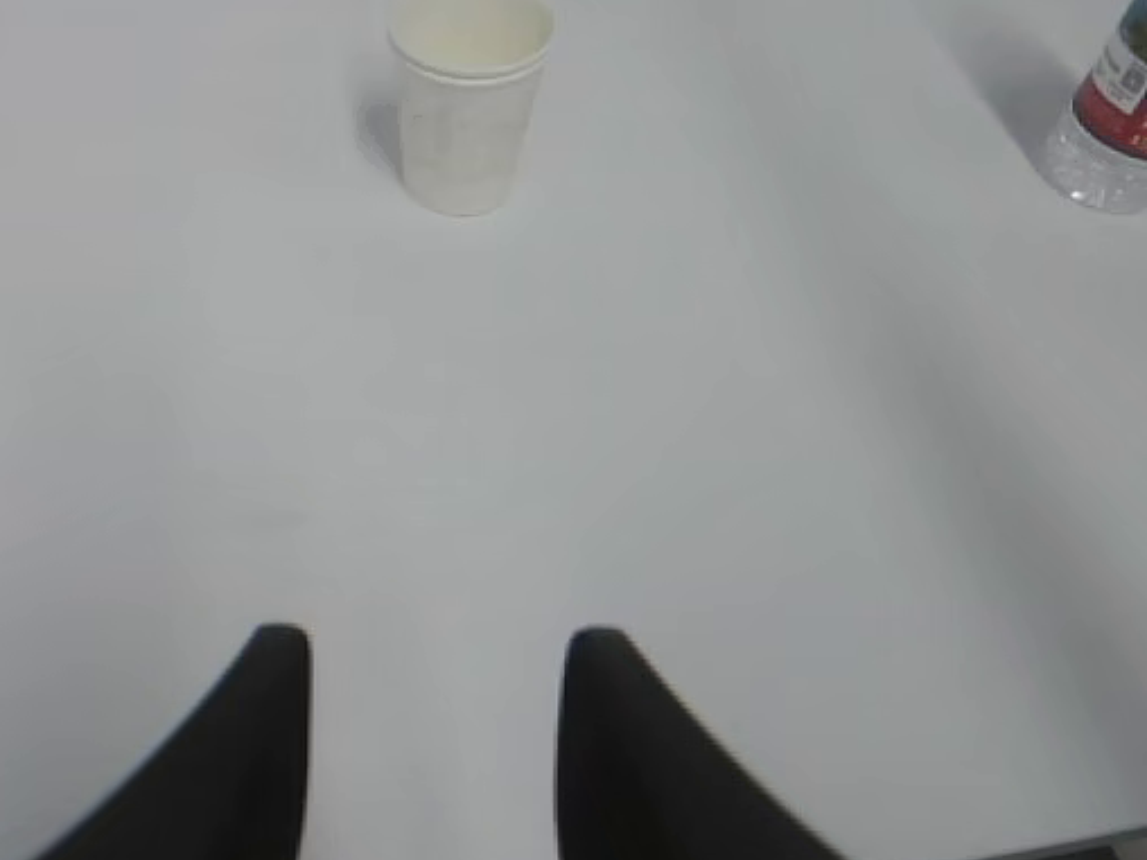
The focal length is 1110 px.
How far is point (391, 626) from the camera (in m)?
0.38
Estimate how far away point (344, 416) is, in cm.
43.2
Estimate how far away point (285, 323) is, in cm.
46.2
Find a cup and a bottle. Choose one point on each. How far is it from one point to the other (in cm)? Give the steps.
Cup: at (466, 34), depth ~ 49.8 cm
Bottle: at (1093, 159), depth ~ 52.4 cm
Difference in the image plane ~ 29.9 cm
Depth difference = 52.4 - 49.8 = 2.6 cm
Total distance = sqrt(difference in the image plane**2 + depth difference**2) = sqrt(29.9**2 + 2.6**2) = 30.0 cm
